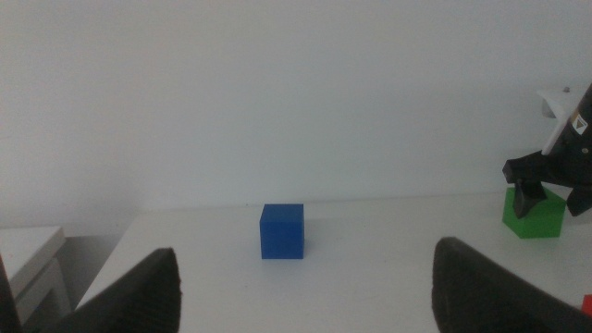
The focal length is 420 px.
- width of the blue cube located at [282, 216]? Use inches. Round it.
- 2 inches.
